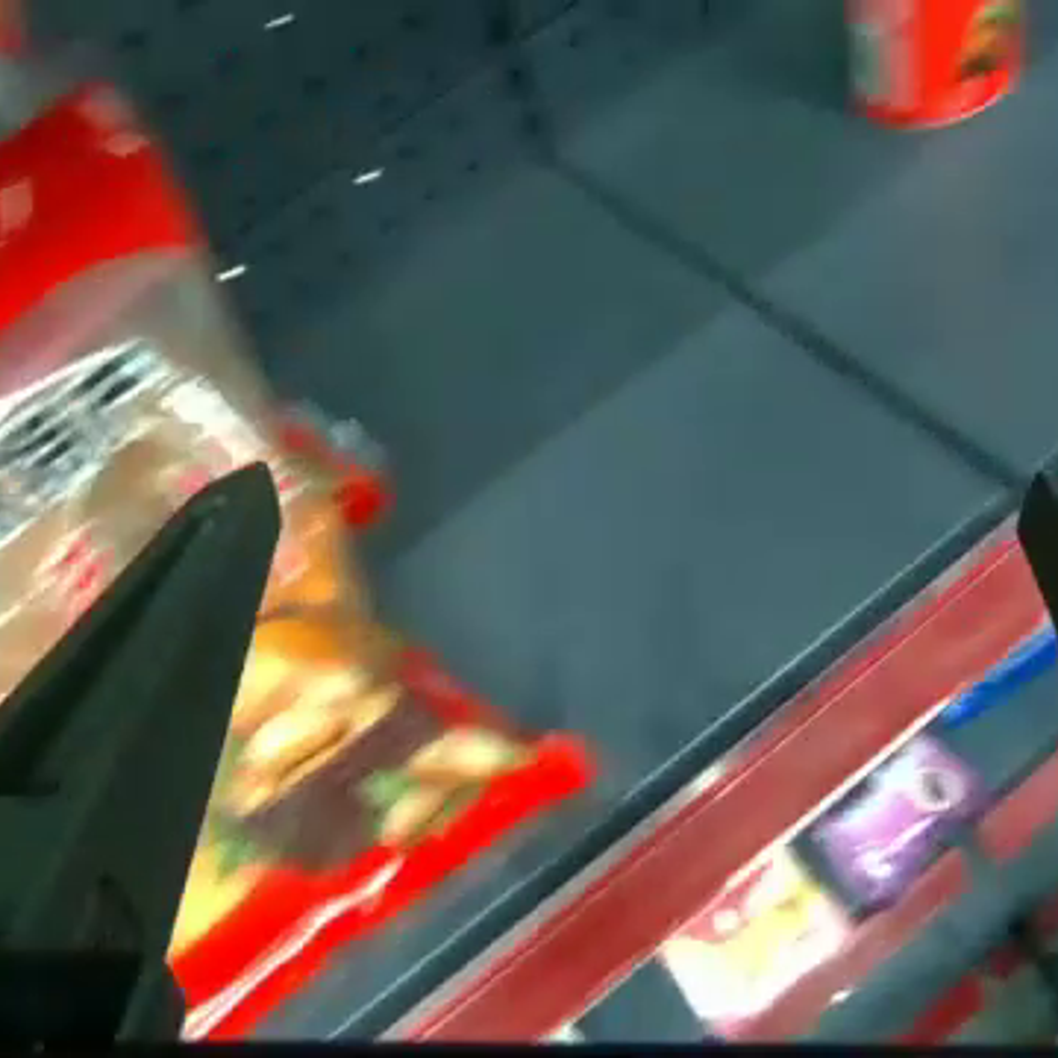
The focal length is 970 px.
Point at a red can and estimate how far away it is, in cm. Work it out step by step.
Position in the image: (941, 54)
Opposite edges: (853, 63), (1021, 63)
Size in the image = 1021 - 853 = 168 px
Physical size ~ 6.6 cm
Depth = focal length * physical size / size in the image = 970 * 6.6 / 168 = 38.1 cm
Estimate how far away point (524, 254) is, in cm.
43.3
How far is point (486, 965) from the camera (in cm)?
27.7
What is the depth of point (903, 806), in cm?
64.6
